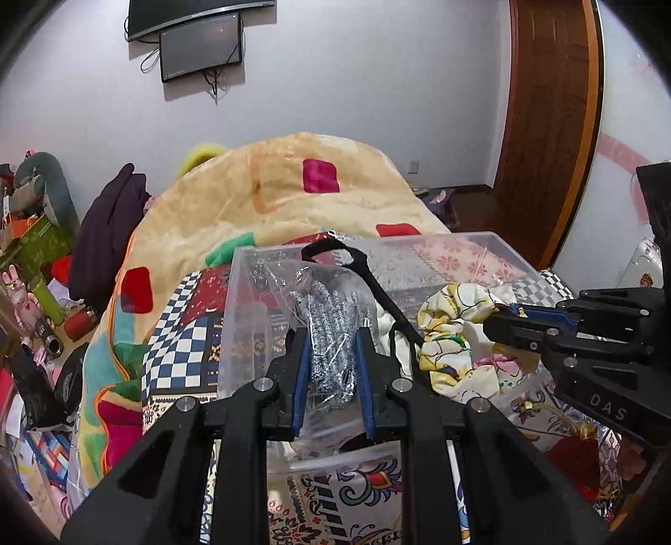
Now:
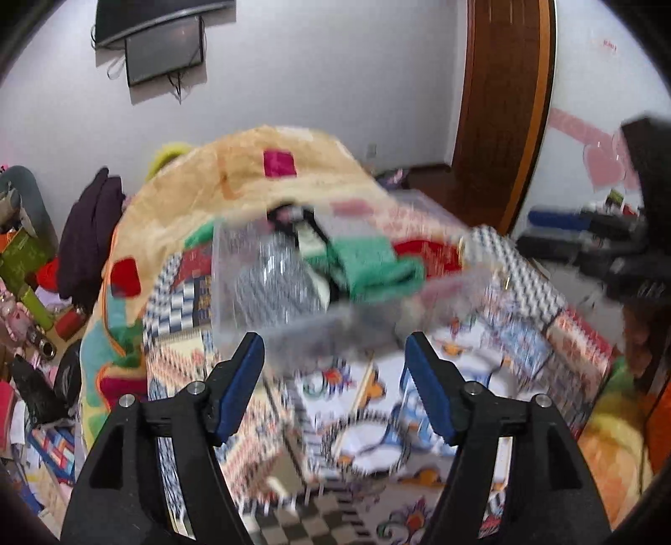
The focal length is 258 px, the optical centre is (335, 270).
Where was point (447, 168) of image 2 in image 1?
[489, 190]
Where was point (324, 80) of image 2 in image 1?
[368, 90]
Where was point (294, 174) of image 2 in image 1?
[336, 189]
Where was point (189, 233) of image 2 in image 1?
[212, 248]
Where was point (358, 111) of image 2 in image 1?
[402, 125]
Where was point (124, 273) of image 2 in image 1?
[136, 284]
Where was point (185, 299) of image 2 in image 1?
[194, 341]
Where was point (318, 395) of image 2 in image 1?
[359, 501]
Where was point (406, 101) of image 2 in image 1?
[450, 118]
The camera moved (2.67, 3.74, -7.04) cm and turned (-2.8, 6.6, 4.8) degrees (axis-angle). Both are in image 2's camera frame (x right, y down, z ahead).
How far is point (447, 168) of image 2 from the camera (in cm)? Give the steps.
In image 1: (489, 190)
Lens distortion: too large to triangulate
Depth: about 214.4 cm
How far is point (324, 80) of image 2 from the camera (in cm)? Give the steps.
In image 1: (368, 90)
Lens distortion: too large to triangulate
Depth: about 121.8 cm
